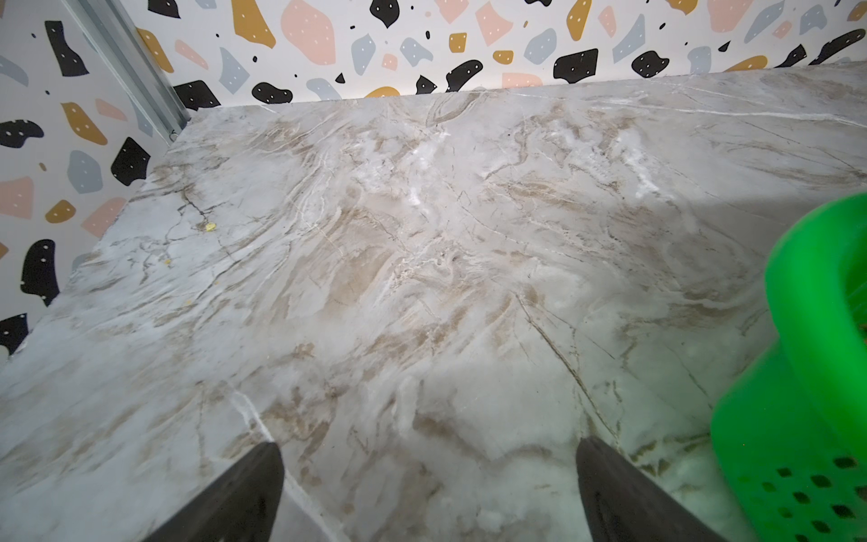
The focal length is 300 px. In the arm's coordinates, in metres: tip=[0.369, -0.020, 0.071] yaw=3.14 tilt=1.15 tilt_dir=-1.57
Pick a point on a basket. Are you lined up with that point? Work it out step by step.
Basket: at (787, 386)
Going straight down, the gripper lands at: (431, 484)
Offset right in the picture ≈ 0.117 m
Offset up in the picture ≈ 0.015 m
Picture right, in the arm's axes = (cos(yaw), sin(yaw)) = (cos(3.14), sin(3.14)) = (-1.000, 0.002)
Picture up, in the arm's axes = (-sin(yaw), cos(yaw)) = (-0.002, -1.000)
Move = offset right * picture right + offset up * picture up = 0.117 * (-1.000, 0.002) + 0.015 * (-0.002, -1.000) = (-0.117, -0.015) m
Goal = tip + move = (0.369, -0.020) + (-0.117, -0.015) = (0.252, -0.035) m
Distance to move = sqrt((-0.117)^2 + (-0.015)^2) = 0.118 m
Lined up (within 0.02 m)? 0.118 >= 0.02, so no
